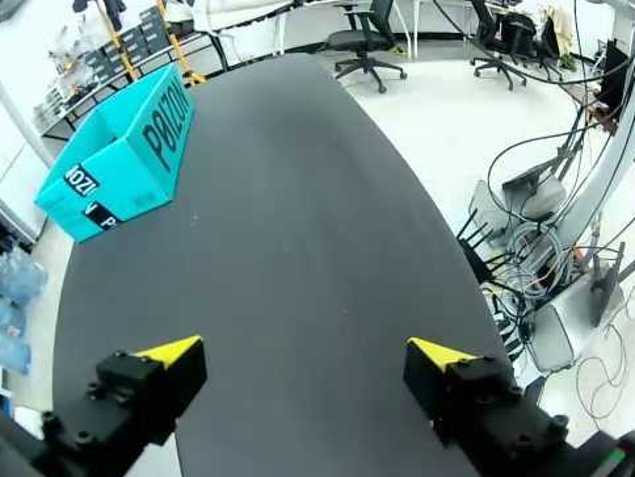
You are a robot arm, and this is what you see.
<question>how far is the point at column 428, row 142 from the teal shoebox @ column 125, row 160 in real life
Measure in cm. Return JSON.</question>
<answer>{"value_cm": 166.3}</answer>
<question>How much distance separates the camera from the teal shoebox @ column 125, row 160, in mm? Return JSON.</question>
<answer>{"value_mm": 351}</answer>
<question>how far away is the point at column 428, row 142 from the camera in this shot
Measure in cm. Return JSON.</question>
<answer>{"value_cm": 158.2}</answer>
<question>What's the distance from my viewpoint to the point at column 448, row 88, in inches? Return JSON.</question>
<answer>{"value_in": 77.5}</answer>
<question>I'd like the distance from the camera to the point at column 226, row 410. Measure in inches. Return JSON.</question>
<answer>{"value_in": 9.8}</answer>
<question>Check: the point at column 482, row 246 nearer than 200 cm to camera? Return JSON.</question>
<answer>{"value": true}</answer>
